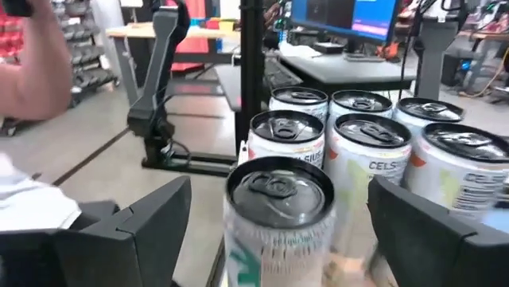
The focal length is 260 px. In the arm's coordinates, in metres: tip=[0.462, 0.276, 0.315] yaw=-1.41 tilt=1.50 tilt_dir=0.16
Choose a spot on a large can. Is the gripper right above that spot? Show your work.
Large can: at (278, 215)
Spot straight below the gripper: (281, 210)
Error right in the picture ≈ -0.001 m
Error up in the picture ≈ -0.003 m
Picture right, in the arm's axes = (cos(yaw), sin(yaw)) = (cos(-1.41), sin(-1.41)) = (0.160, -0.987)
Picture up, in the arm's axes = (-sin(yaw), cos(yaw)) = (0.987, 0.160)
Move = error right × picture right + error up × picture up = -0.001 × (0.160, -0.987) + (-0.003) × (0.987, 0.160) = (-0.003, 0.001) m
New position = tip + move = (0.462, 0.276) + (-0.003, 0.001) = (0.459, 0.277) m
Distance to move = √((-0.003)² + 0.001²) = 0.003 m
Lined up (within 0.02 m)? 0.003 < 0.02, so yes
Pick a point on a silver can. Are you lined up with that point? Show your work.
Silver can: at (368, 139)
Spot straight below the gripper: (281, 210)
Error right in the picture ≈ 0.063 m
Error up in the picture ≈ 0.066 m
Picture right, in the arm's axes = (cos(yaw), sin(yaw)) = (cos(-1.41), sin(-1.41)) = (0.160, -0.987)
Picture up, in the arm's axes = (-sin(yaw), cos(yaw)) = (0.987, 0.160)
Move = error right × picture right + error up × picture up = 0.063 × (0.160, -0.987) + 0.066 × (0.987, 0.160) = (0.075, -0.052) m
New position = tip + move = (0.462, 0.276) + (0.075, -0.052) = (0.537, 0.224) m
Distance to move = √(0.075² + (-0.052)²) = 0.091 m
Lined up (within 0.02 m)? 0.091 ≥ 0.02, so no
